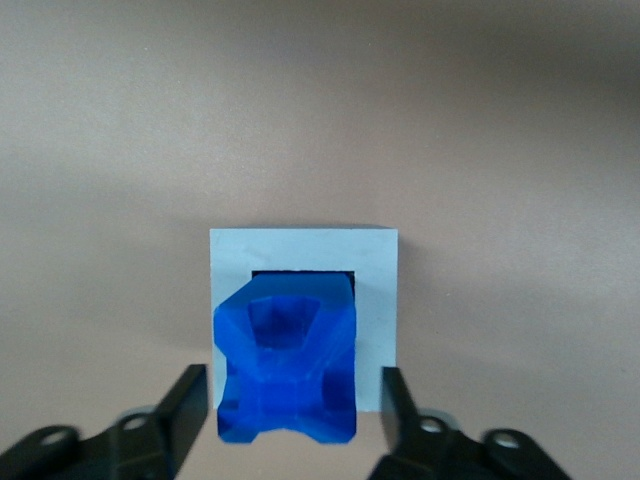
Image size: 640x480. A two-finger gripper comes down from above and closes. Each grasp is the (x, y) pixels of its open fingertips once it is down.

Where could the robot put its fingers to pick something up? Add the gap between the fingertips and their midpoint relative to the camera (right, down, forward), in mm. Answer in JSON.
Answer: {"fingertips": [[197, 310], [382, 376]], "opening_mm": 80, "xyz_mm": [-14, 42, 157]}

